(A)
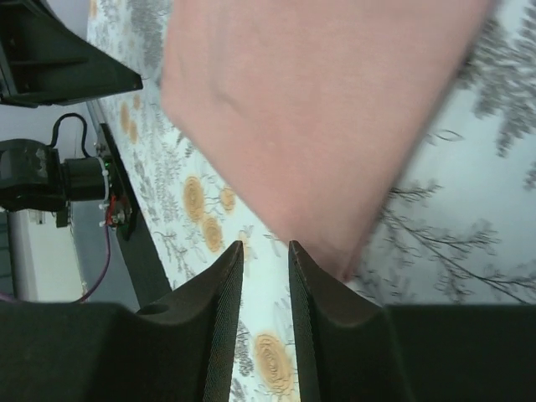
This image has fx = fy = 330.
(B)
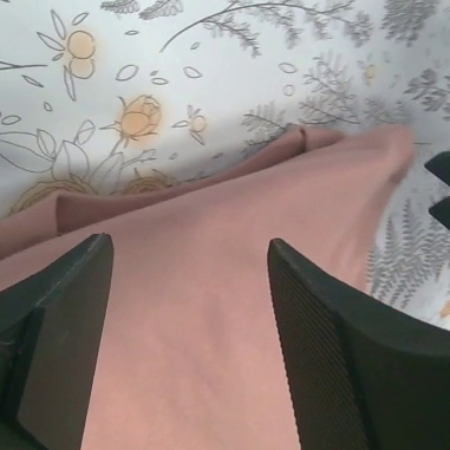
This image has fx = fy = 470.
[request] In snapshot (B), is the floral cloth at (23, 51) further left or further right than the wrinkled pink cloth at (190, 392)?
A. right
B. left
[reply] B. left
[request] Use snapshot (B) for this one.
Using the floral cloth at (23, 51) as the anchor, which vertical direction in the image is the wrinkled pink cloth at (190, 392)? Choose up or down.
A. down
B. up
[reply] A. down
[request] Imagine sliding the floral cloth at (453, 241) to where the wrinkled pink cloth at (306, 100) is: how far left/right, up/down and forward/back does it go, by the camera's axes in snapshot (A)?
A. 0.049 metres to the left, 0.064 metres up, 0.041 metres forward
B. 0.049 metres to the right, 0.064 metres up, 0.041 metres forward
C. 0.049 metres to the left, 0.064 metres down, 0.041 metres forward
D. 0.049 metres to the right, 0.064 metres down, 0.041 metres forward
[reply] A. 0.049 metres to the left, 0.064 metres up, 0.041 metres forward
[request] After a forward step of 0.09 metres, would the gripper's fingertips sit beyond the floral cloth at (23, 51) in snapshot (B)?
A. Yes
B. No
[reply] A. Yes
